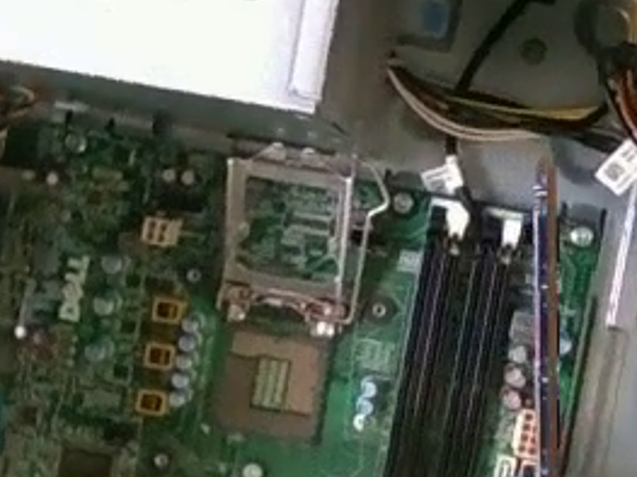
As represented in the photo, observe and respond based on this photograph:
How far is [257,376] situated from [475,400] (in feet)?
0.284

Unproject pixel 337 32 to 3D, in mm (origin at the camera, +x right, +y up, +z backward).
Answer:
(6, 52, -247)

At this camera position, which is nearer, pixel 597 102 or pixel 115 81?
pixel 115 81

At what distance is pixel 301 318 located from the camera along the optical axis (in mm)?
384

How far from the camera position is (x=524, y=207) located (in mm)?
370

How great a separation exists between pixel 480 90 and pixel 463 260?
7.0cm

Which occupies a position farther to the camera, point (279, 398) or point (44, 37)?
point (279, 398)

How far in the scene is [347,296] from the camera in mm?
378

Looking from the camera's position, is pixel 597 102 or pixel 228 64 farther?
pixel 597 102

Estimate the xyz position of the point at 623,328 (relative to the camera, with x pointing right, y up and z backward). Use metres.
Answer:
(0.122, -0.036, -0.368)

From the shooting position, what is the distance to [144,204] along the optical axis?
1.293 ft

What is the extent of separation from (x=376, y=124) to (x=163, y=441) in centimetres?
15.3

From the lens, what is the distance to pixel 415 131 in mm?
387

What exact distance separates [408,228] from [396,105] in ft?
0.167

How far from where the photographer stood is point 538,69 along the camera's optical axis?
378mm

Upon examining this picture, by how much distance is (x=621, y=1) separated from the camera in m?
0.374

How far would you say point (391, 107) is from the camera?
1.270 feet
